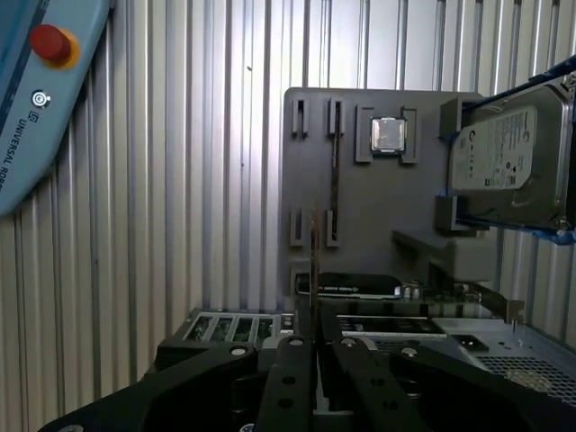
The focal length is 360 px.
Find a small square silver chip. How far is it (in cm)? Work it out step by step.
Location: (389, 130)
Opposite edges: (388, 117), (388, 153)
Size in the image = 153 − 117 = 36 px
Actual size ≈ 3.5 cm
Distance from the camera = focal length × actual size / size in the image = 360 × 3.5 / 36 = 35.0 cm
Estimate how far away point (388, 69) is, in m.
0.36
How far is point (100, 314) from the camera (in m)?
0.38
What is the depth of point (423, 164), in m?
0.37
